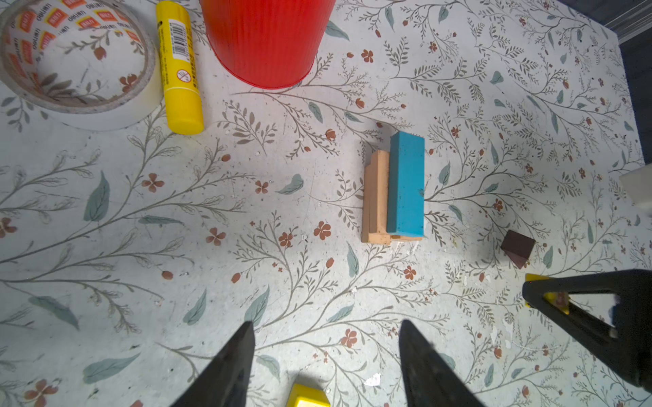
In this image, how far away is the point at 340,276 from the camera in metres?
0.220

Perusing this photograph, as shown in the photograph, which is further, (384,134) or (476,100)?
(476,100)

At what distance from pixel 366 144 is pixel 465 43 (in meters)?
0.236

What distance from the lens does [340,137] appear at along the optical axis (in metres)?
0.243

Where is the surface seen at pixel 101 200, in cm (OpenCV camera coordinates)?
(-16.8, -0.2, 17.1)

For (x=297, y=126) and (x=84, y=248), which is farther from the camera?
(x=297, y=126)

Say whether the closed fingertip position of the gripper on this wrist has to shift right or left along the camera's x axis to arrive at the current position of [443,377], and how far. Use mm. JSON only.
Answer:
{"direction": "right", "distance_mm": 34}

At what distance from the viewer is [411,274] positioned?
0.801 feet

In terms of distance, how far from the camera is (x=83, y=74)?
0.179m

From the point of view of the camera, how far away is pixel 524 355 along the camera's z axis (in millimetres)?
277

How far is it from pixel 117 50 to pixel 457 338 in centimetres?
41.2

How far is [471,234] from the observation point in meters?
0.280

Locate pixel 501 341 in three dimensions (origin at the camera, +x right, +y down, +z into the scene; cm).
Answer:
(20.6, 15.1, 26.9)

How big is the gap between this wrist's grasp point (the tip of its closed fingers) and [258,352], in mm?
126

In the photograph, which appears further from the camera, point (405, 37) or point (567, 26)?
point (567, 26)

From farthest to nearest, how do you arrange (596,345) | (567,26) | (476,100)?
(567,26) > (476,100) > (596,345)

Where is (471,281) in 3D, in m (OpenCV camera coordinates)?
(0.170, 0.085, 0.268)

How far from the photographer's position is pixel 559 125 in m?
0.374

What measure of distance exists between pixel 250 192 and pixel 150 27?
160 mm

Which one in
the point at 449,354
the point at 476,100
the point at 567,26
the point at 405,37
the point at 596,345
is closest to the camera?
the point at 596,345

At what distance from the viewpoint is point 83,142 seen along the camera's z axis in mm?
173

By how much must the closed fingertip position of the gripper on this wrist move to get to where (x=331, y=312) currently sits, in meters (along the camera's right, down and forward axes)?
(0.005, 0.043, 0.118)

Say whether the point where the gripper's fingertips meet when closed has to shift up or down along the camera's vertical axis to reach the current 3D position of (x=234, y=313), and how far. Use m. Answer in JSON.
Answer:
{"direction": "down", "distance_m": 0.033}

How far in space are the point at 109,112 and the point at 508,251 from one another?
41.8cm

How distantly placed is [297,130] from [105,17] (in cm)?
16.7

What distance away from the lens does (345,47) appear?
0.864 feet

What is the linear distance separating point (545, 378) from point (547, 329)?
0.178ft
